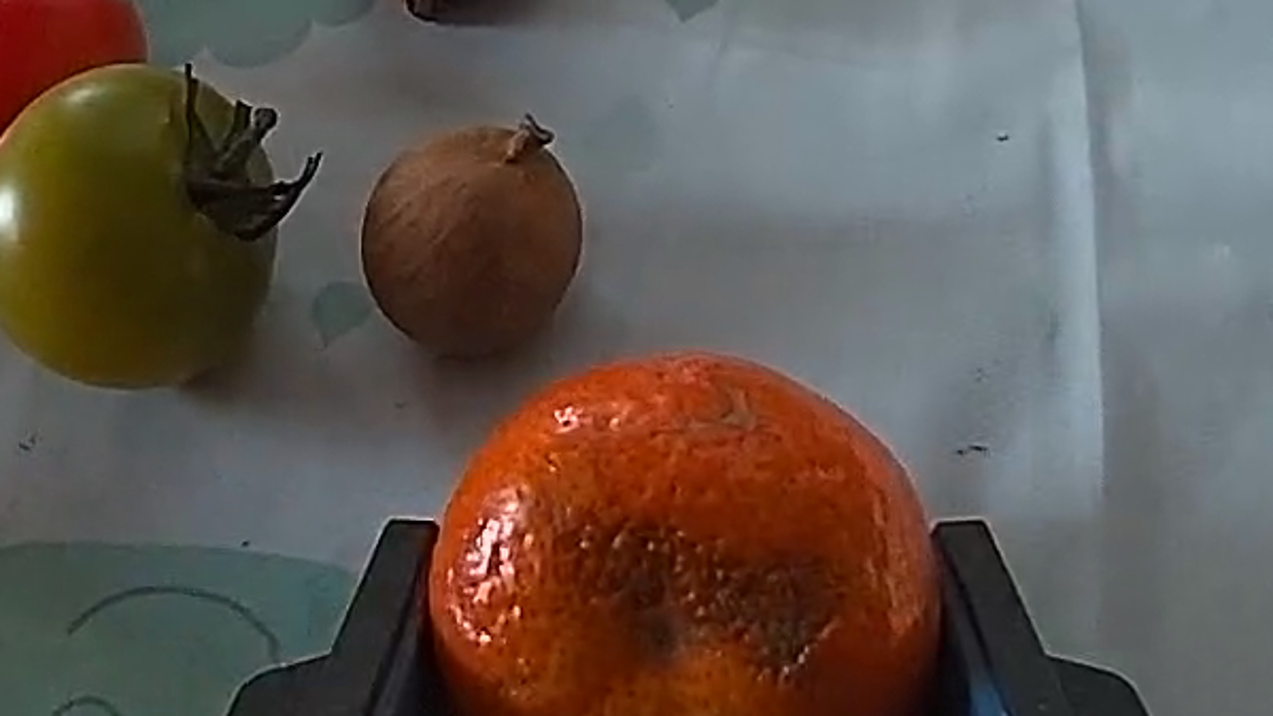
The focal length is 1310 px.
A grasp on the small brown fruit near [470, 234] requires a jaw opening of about 0.9 inches.
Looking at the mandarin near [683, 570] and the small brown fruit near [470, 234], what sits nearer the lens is the mandarin.
